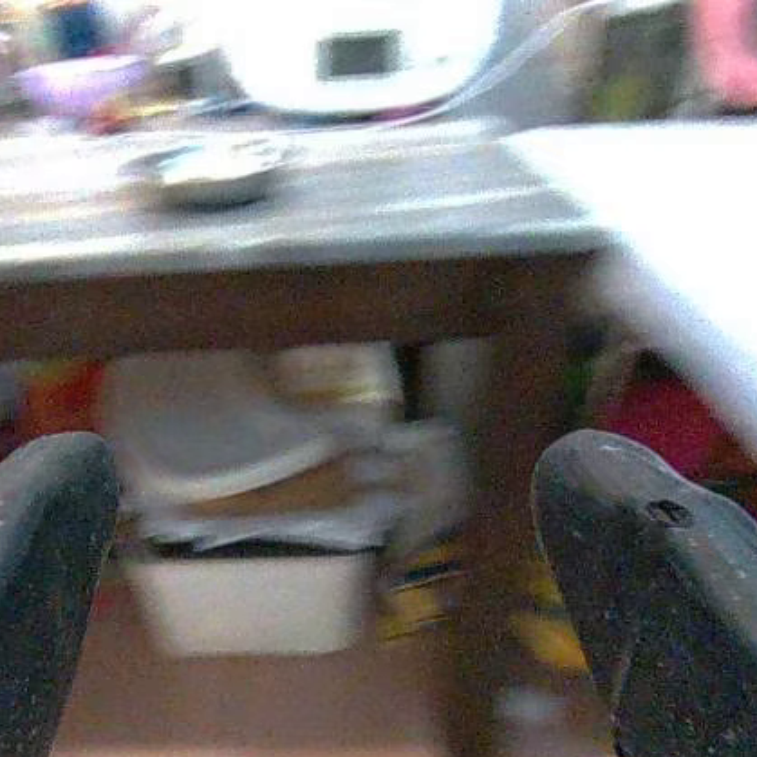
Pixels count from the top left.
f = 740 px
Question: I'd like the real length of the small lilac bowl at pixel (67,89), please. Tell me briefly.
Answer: I make the small lilac bowl at pixel (67,89) about 5.5 inches.

